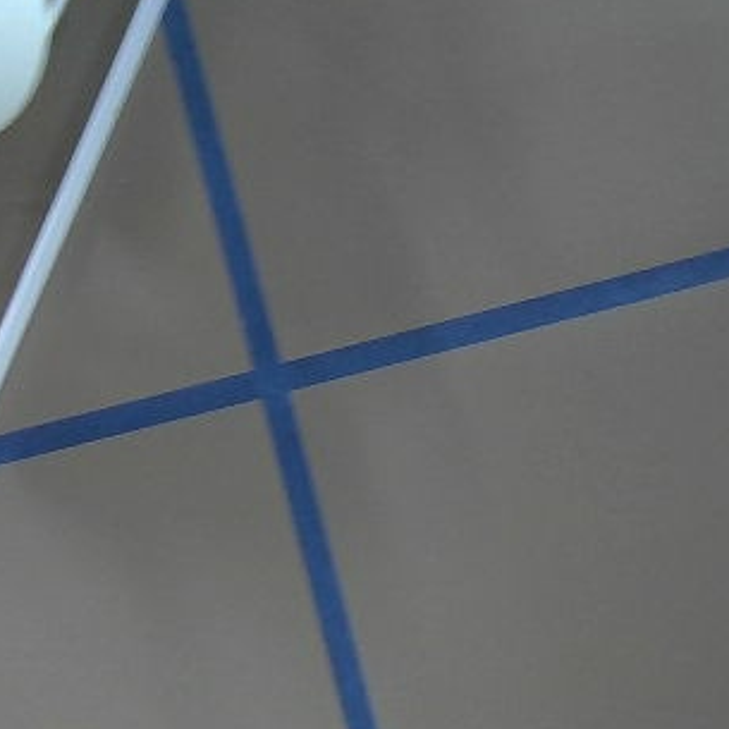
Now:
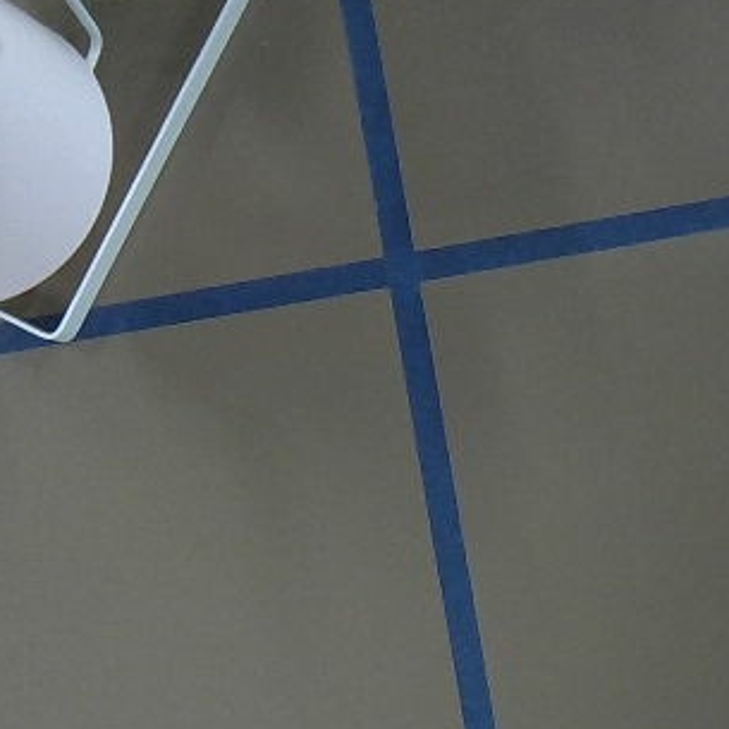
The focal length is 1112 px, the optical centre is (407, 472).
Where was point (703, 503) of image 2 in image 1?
[579, 580]
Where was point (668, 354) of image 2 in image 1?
[531, 441]
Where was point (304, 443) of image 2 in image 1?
[190, 555]
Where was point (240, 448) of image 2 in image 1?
[128, 565]
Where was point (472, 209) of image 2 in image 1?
[332, 319]
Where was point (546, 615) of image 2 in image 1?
[437, 702]
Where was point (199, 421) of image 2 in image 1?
[87, 542]
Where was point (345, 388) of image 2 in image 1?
[225, 499]
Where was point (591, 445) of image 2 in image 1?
[466, 534]
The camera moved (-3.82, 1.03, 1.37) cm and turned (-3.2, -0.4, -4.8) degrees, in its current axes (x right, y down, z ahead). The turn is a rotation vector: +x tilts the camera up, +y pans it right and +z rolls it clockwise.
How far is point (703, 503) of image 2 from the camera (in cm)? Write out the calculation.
In image 1: (579, 580)
Lens distortion: small
Corrected for the turn = (579, 580) rotated by (3.2, 0.4, 4.8) degrees = (579, 532)
Disparity in x = 579 - 703 = -124 px
Pixels from centre = 579 - 407 = 172 px
Depth = (focal length * move right - pixels from centre * move ahead) / disparity = (1112 * (-3.82) - 172 * 1.37) / (-124) = (-4247.84 - 235.64) / (-124) = -4483.48 / (-124) = 36.2 cm
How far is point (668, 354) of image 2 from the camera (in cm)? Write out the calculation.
In image 1: (531, 441)
Lens distortion: small
Corrected for the turn = (531, 441) rotated by (3.2, 0.4, 4.8) degrees = (544, 390)
Disparity in x = 544 - 668 = -124 px
Pixels from centre = 544 - 407 = 137 px
Depth = (focal length * move right - pixels from centre * move ahead) / disparity = (1112 * (-3.82) - 137 * 1.37) / (-124) = (-4247.84 - 187.69) / (-124) = -4435.53 / (-124) = 35.8 cm
